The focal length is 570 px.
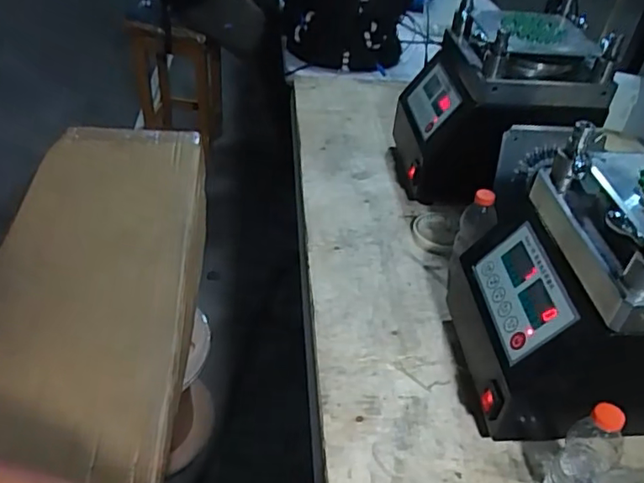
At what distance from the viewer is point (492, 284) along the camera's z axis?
658 mm

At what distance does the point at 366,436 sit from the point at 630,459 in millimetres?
298

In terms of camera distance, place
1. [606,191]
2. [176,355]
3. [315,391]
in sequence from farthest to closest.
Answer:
1. [176,355]
2. [315,391]
3. [606,191]

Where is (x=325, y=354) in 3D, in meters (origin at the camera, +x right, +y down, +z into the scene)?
(0.005, 0.143, 0.716)

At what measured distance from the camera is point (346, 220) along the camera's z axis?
0.946m

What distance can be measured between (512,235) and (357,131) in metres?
0.617

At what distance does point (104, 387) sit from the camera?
33.92 inches

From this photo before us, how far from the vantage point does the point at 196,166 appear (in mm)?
1294

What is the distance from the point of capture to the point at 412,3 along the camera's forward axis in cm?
162.8

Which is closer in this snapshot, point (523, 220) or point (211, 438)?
point (523, 220)

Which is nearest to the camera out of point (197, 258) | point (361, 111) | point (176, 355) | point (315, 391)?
point (315, 391)

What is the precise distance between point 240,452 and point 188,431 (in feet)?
0.481

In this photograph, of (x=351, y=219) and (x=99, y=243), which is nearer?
(x=351, y=219)

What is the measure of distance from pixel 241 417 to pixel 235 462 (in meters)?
0.114

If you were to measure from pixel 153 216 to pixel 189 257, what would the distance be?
143mm

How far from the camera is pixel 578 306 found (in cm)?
54.3

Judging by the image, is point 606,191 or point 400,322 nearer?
point 606,191

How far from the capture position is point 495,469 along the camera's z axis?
0.608m

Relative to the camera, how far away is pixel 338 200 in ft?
3.272

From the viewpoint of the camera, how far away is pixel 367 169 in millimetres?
1088

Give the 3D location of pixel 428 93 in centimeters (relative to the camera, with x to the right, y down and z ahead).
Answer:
(18.7, -25.9, 101.4)

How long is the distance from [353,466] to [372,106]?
0.887 metres

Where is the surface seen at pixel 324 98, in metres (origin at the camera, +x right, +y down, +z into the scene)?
(0.007, -0.318, 1.300)
